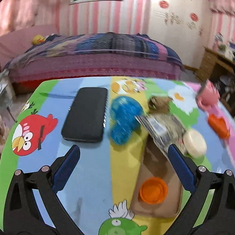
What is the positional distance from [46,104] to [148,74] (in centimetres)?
93.6

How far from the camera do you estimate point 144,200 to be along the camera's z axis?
11.4 centimetres

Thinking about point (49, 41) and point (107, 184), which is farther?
point (49, 41)

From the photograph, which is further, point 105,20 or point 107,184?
point 105,20

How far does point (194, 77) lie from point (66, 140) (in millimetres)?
2556

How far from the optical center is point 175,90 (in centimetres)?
32.5

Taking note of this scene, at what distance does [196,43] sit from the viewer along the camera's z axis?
1.66 meters

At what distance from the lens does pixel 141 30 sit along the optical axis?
2.09 metres

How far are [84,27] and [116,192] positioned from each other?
3.13 metres

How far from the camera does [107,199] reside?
0.13m

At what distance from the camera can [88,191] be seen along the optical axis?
0.438ft

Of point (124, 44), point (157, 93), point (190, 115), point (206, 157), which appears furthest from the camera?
point (124, 44)

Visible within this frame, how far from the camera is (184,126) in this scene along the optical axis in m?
0.23

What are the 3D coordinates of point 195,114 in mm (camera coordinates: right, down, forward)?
(213, -7, 255)

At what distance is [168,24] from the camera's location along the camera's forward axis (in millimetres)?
1502

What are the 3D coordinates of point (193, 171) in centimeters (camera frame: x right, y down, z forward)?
(5.5, 4.0, 6.1)

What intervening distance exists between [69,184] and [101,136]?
0.10m
